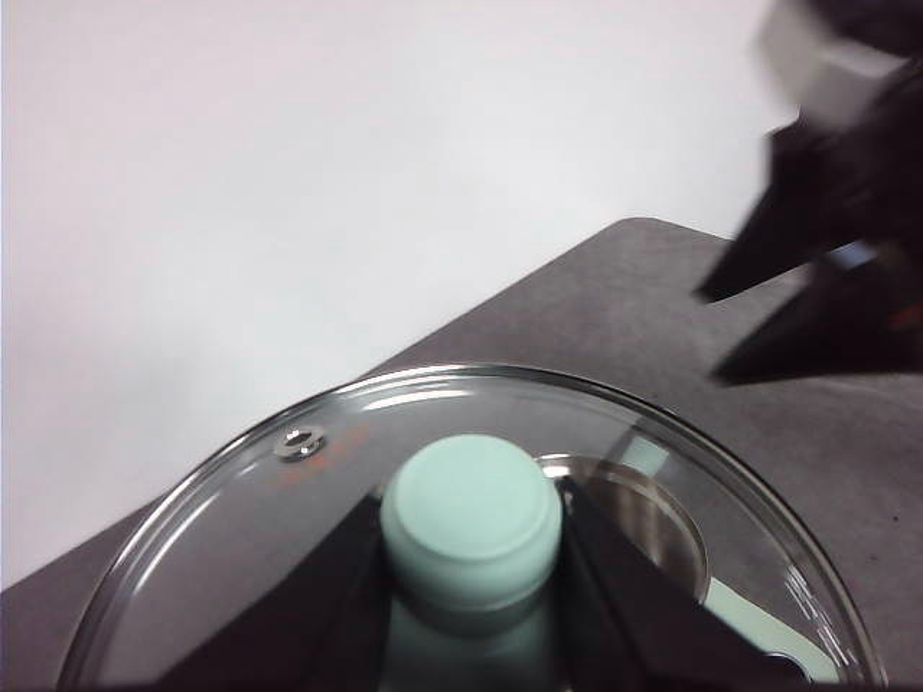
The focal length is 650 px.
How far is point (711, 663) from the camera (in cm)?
6.8
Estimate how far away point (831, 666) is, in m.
0.131
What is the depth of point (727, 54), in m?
1.102
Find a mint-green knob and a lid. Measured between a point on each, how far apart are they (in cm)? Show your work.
Mint-green knob: at (469, 508), depth ≈ 10.4 cm
Lid: at (251, 512), depth ≈ 15.6 cm
Offset across the image ≈ 5.4 cm
Depth offset = 15.6 − 10.4 = 5.2 cm
Distance = √(offset across the image² + depth offset²) = √(5.4² + 5.2²) = 7.5 cm
